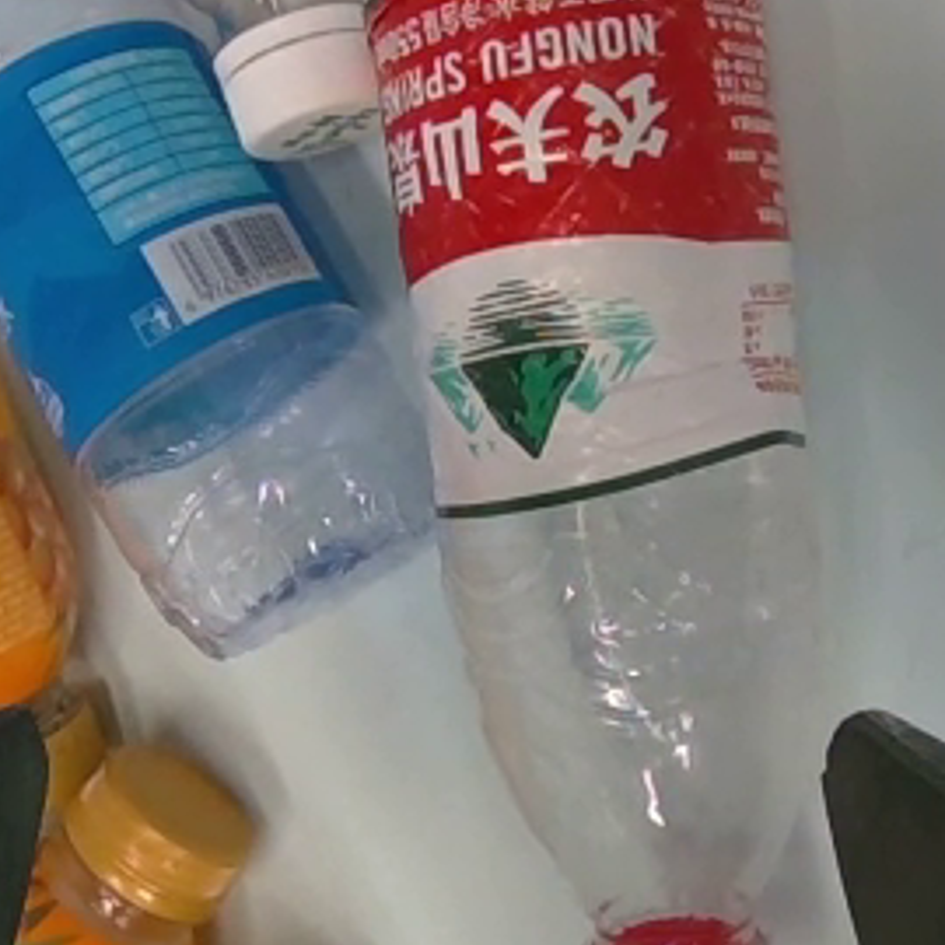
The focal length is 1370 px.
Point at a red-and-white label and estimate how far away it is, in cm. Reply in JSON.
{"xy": [572, 54], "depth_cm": 19.3}
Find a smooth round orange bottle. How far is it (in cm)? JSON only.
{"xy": [141, 859], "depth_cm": 28.7}
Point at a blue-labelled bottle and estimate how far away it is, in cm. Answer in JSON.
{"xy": [229, 407], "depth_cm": 23.6}
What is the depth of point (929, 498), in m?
0.239
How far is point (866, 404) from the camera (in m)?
0.241
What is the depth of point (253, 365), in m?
0.237
